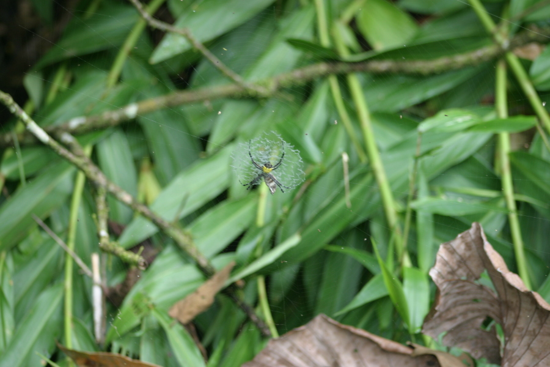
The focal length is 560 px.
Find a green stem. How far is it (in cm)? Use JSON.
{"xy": [375, 156], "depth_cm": 33.9}
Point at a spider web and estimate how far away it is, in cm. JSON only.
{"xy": [268, 155], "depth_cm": 38.3}
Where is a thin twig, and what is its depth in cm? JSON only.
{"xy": [105, 233], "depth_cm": 33.1}
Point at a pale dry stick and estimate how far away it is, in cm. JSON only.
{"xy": [98, 300], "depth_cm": 33.5}
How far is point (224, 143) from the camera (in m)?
0.373
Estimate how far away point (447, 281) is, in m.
0.277
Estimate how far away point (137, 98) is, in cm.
39.7
